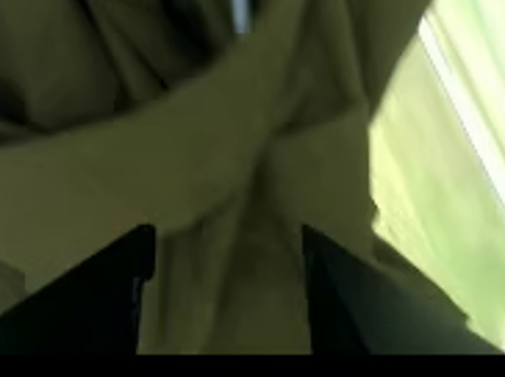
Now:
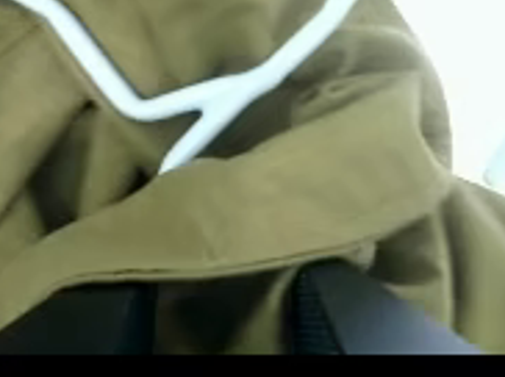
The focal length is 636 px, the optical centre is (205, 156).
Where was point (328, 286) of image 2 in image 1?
on the gripper
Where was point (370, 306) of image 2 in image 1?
on the gripper
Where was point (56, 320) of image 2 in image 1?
on the gripper
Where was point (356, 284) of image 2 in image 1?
on the gripper
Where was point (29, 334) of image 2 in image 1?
on the gripper
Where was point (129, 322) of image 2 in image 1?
on the gripper
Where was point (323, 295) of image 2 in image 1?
on the gripper
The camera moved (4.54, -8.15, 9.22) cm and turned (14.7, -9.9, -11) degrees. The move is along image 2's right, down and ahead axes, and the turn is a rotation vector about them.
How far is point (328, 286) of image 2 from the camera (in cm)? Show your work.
In image 1: it moves with the camera, so can't triangulate
Depth ≈ 12.8 cm
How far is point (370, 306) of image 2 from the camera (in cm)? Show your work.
In image 1: it moves with the camera, so can't triangulate
Depth ≈ 11.8 cm
